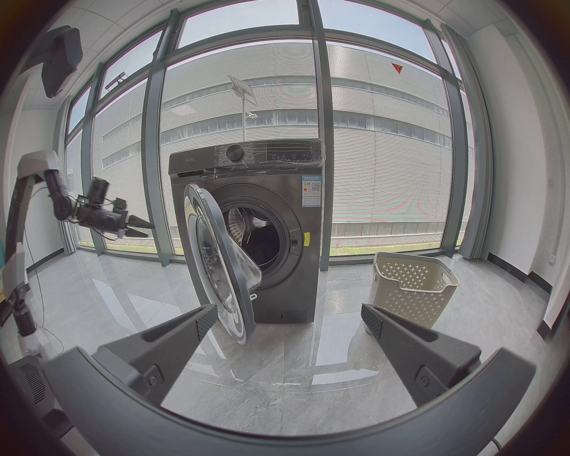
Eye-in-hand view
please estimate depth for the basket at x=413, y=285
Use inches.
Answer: Estimated at 25.7 inches.
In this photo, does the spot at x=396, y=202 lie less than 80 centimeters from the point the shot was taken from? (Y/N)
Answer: N
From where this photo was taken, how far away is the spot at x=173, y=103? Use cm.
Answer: 93.1 centimeters.
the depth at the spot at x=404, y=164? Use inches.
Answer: Its depth is about 40.0 inches.
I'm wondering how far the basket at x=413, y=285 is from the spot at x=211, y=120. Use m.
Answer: About 1.758 meters apart.
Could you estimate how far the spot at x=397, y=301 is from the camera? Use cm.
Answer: 50.1 centimeters, roughly.
